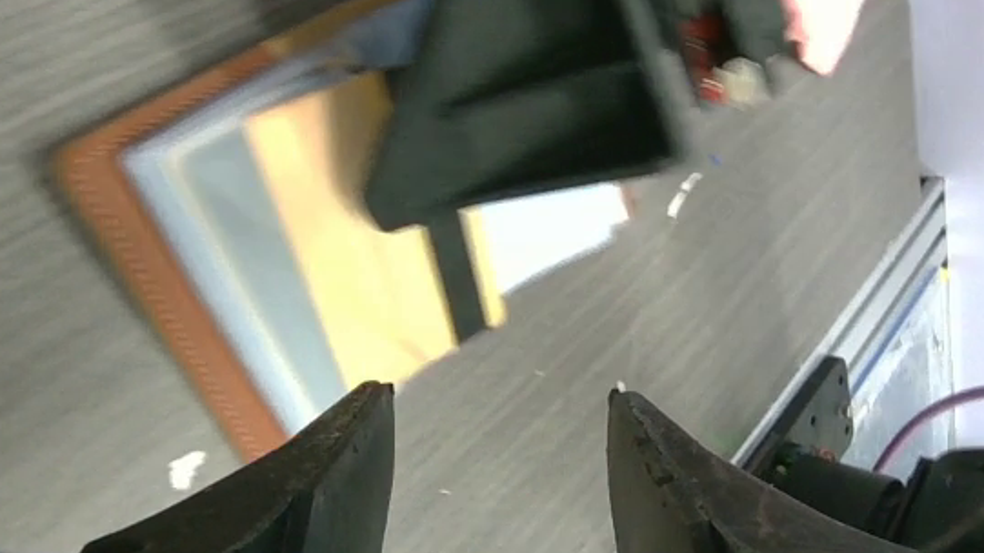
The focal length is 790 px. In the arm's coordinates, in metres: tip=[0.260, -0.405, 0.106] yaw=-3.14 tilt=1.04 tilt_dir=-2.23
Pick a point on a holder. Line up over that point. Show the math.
Holder: at (195, 231)
Going straight down, the gripper lands at: (295, 355)
Offset right in the image ≈ -0.024 m
Offset up in the image ≈ 0.031 m
Image right, in the arm's axes = (cos(yaw), sin(yaw)) = (cos(-3.14), sin(-3.14)) = (-1.000, -0.002)
Image up, in the arm's axes = (-sin(yaw), cos(yaw)) = (0.002, -1.000)
Move = offset right × image right + offset up × image up = -0.024 × (-1.000, -0.002) + 0.031 × (0.002, -1.000) = (0.024, -0.031) m
New position = tip + move = (0.260, -0.405) + (0.024, -0.031) = (0.284, -0.436) m
Distance to move = √(0.024² + (-0.031)²) = 0.039 m
Lined up already (within 0.02 m)? 0.039 ≥ 0.02, so no
